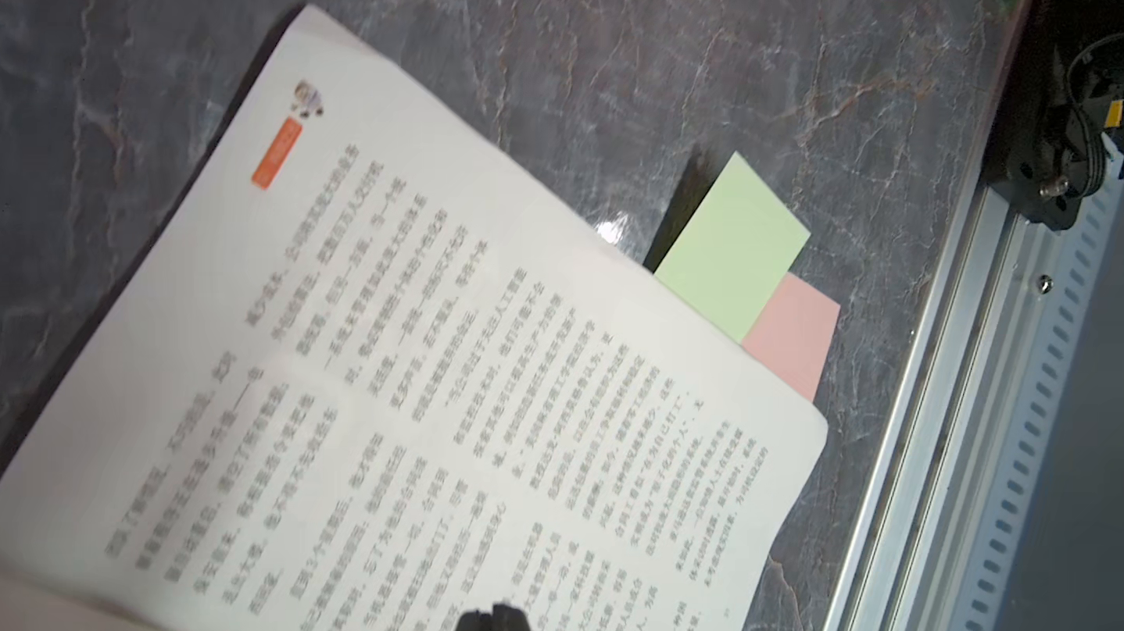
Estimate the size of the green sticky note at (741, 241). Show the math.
Real span ≈ 5.3 cm
Endpoints: (696, 309), (773, 194)
Span in the image = √((773 − 696)² + (309 − 194)²) = 138 px
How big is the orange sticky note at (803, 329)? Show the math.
Real span ≈ 4.3 cm
Endpoints: (775, 374), (825, 296)
Span in the image = √((825 − 775)² + (374 − 296)²) = 93 px
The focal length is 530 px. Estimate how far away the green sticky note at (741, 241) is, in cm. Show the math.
Distance = focal length × real span ÷ span in the image = 530 × 5.3 ÷ 138 = 20.4 cm
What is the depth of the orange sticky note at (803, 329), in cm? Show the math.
Distance = focal length × real span ÷ span in the image = 530 × 4.3 ÷ 93 = 24.5 cm
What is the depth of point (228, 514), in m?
0.159
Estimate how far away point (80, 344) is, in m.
0.148
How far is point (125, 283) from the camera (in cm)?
15.1
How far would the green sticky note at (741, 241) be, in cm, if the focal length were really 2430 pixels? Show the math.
Distance = focal length × real span ÷ span in the image = 2430 × 5.3 ÷ 138 = 93.3 cm
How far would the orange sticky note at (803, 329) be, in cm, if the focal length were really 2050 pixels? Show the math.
Distance = focal length × real span ÷ span in the image = 2050 × 4.3 ÷ 93 = 94.8 cm
